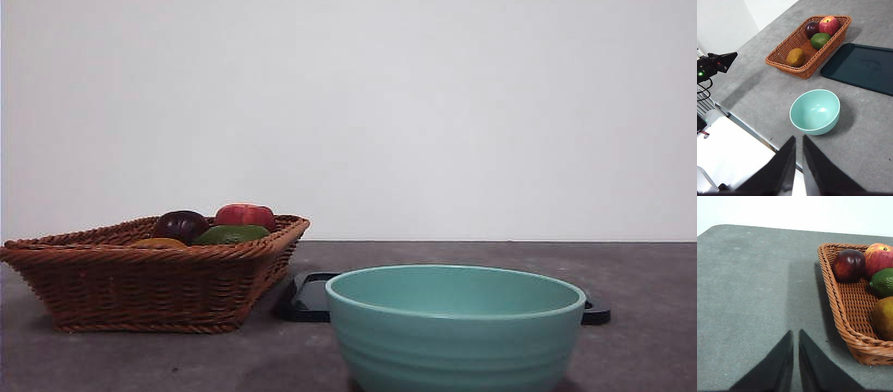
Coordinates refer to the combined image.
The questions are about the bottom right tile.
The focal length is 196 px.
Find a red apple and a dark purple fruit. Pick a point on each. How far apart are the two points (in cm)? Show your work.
Red apple: at (882, 258), depth ≈ 36.6 cm
Dark purple fruit: at (848, 265), depth ≈ 36.5 cm
Gap in the image plane ≈ 6.2 cm
Depth gap = 36.6 - 36.5 = 0.1 cm
Straight-line distance = sqrt(gap in the image plane^2 + depth gap^2) = sqrt(6.2^2 + 0.1^2) = 6.2 cm
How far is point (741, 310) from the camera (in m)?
0.32
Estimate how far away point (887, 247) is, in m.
0.39
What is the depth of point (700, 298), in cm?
33.3
